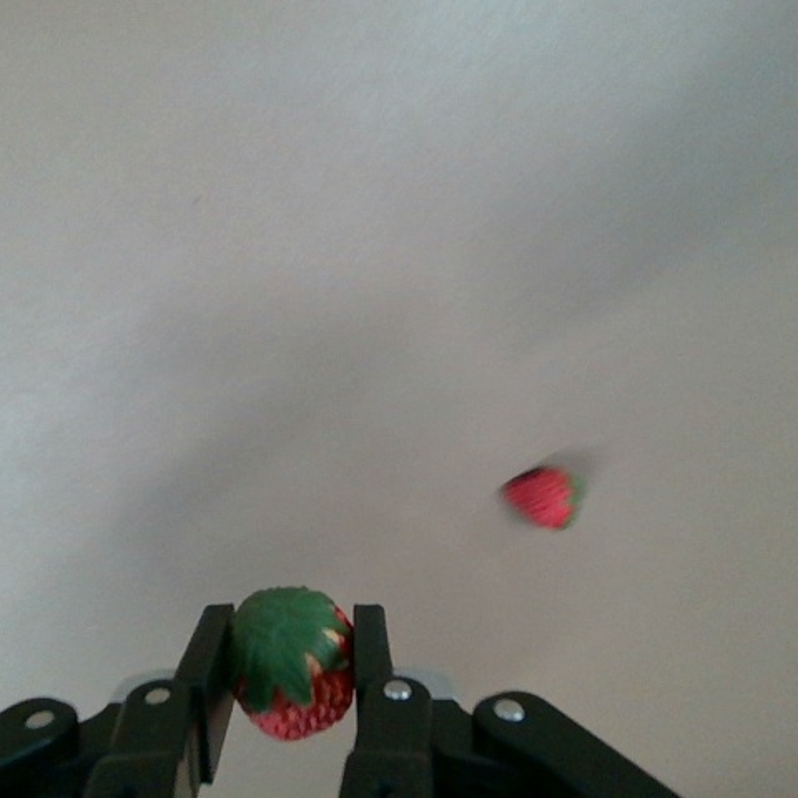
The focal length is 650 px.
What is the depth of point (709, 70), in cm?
27.6
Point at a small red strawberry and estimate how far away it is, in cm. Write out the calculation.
Position in the image: (290, 640)
Edges: (291, 587), (291, 738)
Size in the image = 738 - 587 = 151 px
True size ≈ 3.2 cm
Distance from the camera = focal length × true size / size in the image = 650 × 3.2 / 151 = 13.8 cm
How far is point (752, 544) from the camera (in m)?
0.346
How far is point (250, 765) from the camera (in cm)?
40.1
